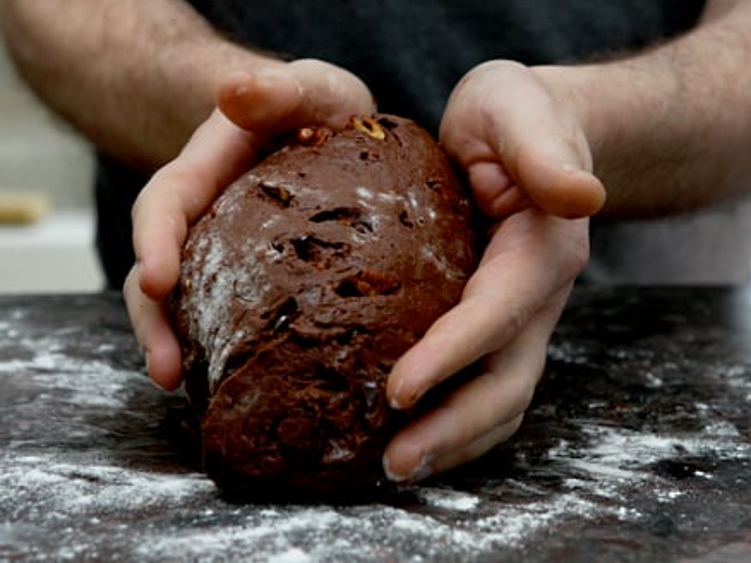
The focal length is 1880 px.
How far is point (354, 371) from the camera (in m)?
0.84
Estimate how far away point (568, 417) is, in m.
0.96
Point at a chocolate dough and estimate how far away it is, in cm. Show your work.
Pixel: (318, 304)
Endpoints: (239, 493), (393, 119)
Size in the image = √((393 − 239)² + (493 − 119)²) = 404 px
True size ≈ 18.5 cm
Depth = focal length × true size / size in the image = 1880 × 18.5 / 404 = 86.1 cm
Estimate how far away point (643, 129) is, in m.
1.17
